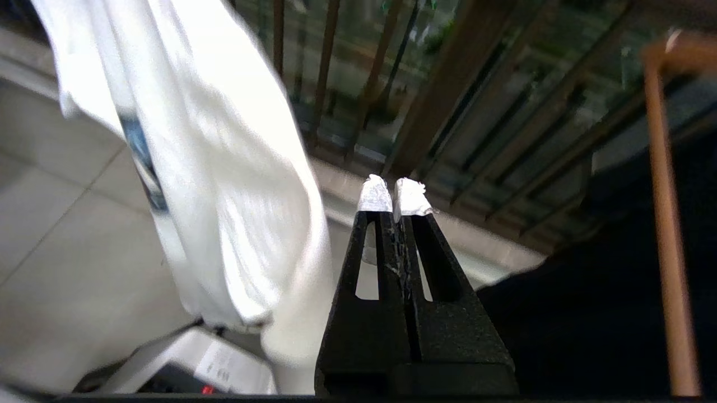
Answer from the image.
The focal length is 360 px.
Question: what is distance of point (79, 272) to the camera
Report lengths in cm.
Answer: 119.9 centimetres

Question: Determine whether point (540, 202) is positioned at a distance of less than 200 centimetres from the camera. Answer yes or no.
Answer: yes

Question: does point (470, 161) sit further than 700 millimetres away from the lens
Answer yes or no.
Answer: yes

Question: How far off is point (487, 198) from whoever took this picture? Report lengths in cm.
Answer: 110.8 centimetres

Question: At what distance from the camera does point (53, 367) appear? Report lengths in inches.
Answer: 42.5 inches

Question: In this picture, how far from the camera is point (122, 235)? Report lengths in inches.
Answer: 49.9 inches

